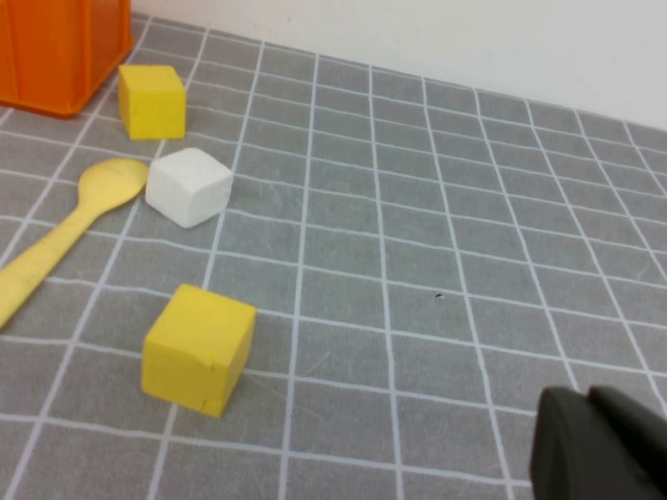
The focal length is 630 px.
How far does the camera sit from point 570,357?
0.341m

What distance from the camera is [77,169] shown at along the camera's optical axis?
373 millimetres

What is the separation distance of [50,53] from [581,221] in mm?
361

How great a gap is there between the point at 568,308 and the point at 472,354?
0.268ft

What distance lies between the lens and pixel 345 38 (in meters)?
0.556

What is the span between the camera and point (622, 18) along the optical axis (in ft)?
1.758

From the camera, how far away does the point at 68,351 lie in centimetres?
27.5

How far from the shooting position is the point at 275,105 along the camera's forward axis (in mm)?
481

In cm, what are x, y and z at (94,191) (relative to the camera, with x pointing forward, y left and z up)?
(34.6, 12.9, 4.0)

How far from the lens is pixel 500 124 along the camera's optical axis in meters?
0.538

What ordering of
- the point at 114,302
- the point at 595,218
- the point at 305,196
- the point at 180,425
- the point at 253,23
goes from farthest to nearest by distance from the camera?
the point at 253,23 > the point at 595,218 > the point at 305,196 > the point at 114,302 > the point at 180,425

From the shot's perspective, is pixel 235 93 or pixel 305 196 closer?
pixel 305 196

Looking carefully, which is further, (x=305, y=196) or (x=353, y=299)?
(x=305, y=196)

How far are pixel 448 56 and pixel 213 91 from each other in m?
0.217

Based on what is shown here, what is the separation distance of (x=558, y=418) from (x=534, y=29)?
51.3 cm

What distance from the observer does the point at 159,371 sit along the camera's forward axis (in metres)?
0.256

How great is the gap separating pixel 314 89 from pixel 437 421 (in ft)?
1.041

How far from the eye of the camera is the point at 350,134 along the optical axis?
0.472 m

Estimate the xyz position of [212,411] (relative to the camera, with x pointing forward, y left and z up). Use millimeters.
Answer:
(265, 50, -62)

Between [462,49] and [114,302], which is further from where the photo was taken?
[462,49]

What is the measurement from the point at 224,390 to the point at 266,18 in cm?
39.5

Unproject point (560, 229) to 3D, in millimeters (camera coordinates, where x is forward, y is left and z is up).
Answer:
(434, -156, 24)

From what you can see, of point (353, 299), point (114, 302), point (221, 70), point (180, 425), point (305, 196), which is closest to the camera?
point (180, 425)
